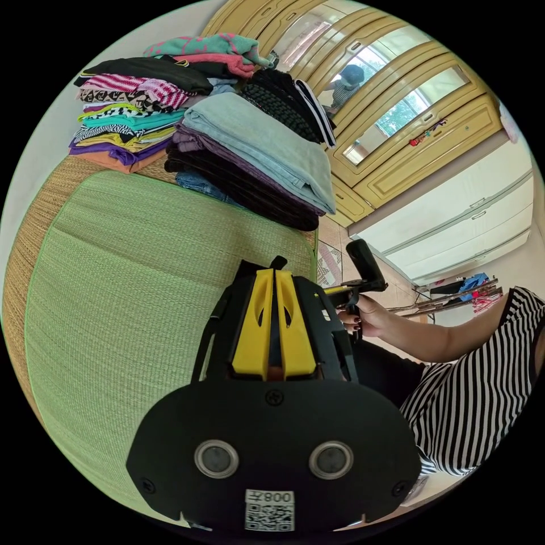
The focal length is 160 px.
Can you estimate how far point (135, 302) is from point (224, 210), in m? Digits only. 0.312
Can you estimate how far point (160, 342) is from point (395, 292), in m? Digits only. 2.726
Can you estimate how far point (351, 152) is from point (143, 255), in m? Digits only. 1.361
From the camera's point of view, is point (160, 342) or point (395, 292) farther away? point (395, 292)
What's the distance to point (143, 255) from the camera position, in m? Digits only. 0.273
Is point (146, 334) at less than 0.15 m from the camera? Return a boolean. false
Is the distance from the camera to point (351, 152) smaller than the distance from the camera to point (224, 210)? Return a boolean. false
